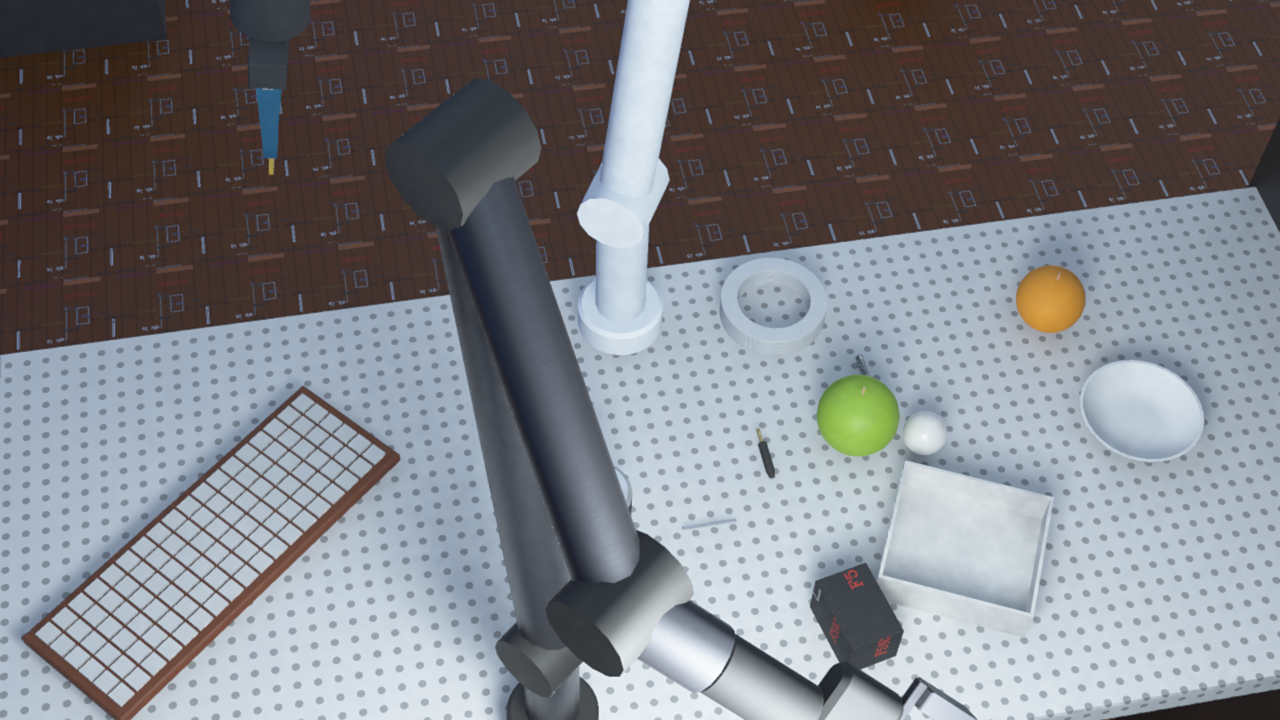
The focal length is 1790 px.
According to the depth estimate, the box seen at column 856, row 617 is 1.59 m from the camera.
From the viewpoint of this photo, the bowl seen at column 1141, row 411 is 1.79 m away.
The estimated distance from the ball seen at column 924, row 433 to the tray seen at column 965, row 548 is 0.12 m.
